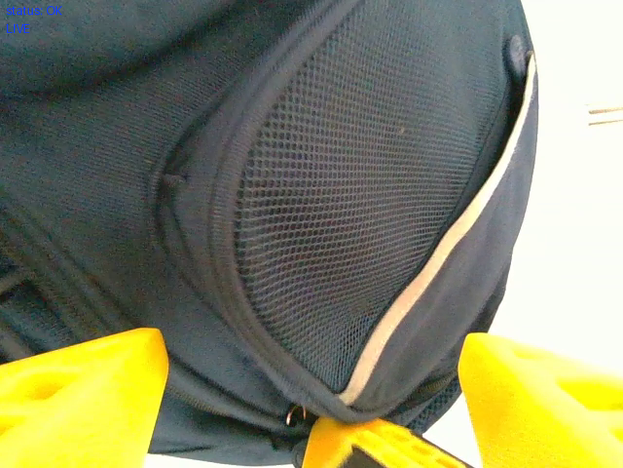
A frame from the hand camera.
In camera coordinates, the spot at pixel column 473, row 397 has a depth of 9 centimeters.
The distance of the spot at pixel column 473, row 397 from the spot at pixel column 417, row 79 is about 11 centimeters.
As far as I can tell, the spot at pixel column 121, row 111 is 11 centimeters from the camera.
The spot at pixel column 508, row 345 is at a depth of 8 centimeters.
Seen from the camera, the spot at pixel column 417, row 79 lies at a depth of 14 centimeters.
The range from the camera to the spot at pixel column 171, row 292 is 12 centimeters.
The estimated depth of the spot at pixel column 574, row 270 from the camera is 60 centimeters.
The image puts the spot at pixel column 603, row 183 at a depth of 61 centimeters.
